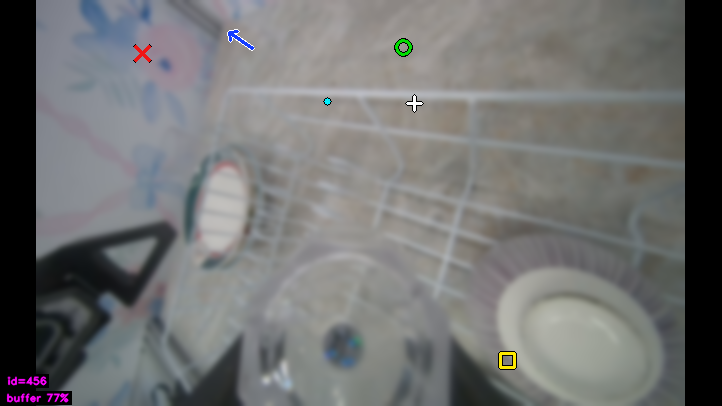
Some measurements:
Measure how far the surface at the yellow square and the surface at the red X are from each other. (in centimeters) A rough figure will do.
About 77 centimeters.

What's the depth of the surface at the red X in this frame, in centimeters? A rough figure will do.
About 50 centimeters.

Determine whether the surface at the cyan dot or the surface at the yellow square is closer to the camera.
The surface at the yellow square.

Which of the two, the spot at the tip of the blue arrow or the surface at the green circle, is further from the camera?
The spot at the tip of the blue arrow.

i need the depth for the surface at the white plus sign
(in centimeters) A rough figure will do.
About 28 centimeters.

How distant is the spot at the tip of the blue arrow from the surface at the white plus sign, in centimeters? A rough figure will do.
About 53 centimeters.

